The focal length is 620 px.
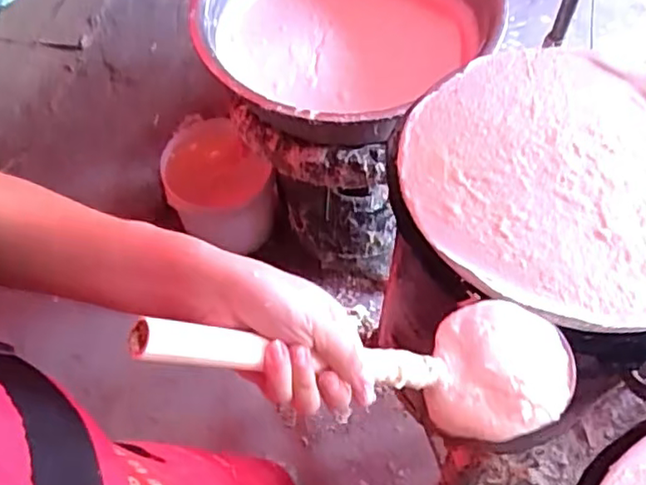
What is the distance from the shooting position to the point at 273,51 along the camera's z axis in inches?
44.03

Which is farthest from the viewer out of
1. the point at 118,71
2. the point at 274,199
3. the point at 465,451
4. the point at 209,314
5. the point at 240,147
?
the point at 118,71

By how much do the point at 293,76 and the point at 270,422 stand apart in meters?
0.821

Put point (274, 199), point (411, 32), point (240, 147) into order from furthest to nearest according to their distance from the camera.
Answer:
point (274, 199)
point (240, 147)
point (411, 32)

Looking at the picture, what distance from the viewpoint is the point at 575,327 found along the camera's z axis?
0.595 metres

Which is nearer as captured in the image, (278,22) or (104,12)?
(278,22)

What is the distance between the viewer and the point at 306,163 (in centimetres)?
106.8

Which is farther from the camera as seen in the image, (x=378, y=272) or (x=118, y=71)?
(x=118, y=71)

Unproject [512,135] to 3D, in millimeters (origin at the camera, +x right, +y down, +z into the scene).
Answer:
(222, -126, 716)

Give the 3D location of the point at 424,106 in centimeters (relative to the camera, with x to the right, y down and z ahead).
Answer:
(12.6, -16.9, 75.6)

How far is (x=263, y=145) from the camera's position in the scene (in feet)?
3.542

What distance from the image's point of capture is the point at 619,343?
0.598m

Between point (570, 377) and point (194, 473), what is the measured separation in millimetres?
344

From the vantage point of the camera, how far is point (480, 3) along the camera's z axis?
3.798ft

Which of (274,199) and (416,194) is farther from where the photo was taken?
(274,199)

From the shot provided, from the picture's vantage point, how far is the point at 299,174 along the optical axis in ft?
3.597

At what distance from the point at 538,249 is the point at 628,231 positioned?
10.0 centimetres

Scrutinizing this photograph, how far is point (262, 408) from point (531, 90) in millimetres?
1031

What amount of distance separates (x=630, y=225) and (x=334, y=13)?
2.781 ft

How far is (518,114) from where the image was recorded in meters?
0.736

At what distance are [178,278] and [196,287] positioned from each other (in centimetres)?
1.2

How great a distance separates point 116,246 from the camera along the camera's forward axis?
35.3 cm

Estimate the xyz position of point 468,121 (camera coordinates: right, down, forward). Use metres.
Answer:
(0.173, -0.143, 0.726)
